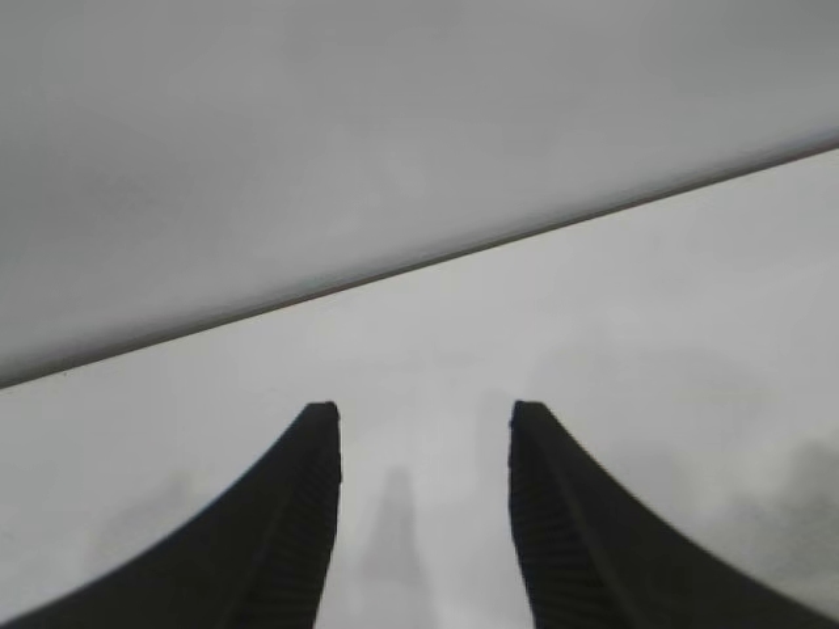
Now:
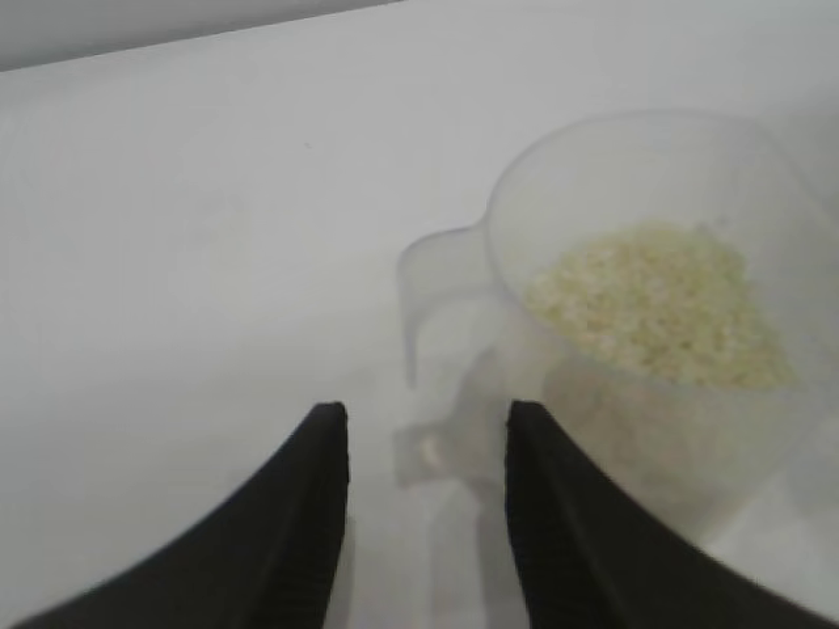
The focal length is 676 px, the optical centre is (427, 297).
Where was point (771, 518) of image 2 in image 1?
out of view
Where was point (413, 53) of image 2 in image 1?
[104, 495]
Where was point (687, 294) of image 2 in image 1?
out of view
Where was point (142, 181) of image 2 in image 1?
out of view
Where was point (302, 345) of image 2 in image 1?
out of view
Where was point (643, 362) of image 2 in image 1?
out of view
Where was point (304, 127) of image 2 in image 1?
out of view
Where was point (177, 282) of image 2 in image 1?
out of view
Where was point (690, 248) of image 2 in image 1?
out of view
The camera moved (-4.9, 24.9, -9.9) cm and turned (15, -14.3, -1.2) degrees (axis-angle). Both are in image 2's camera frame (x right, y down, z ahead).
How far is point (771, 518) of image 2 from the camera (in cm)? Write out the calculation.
Same point in image 1: out of view, so can't triangulate
Depth ≈ 17.0 cm
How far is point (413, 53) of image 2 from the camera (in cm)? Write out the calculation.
Same point in image 1: (104, 495)
Lens distortion: small
Corrected for the turn = (104, 495) rotated by (-15, 14.3, 1.2) degrees = (263, 675)
Shift in y = 675 - 53 = 622 px
Pixels from centre = 675 - 297 = 378 px
Depth = (focal length * move down - pixels from centre * move ahead) / shift = (676 * 24.9 - 378 * (-9.9)) / 622 = (16832.4 - (-3742.2)) / 622 = 20574.6 / 622 = 33.1 cm
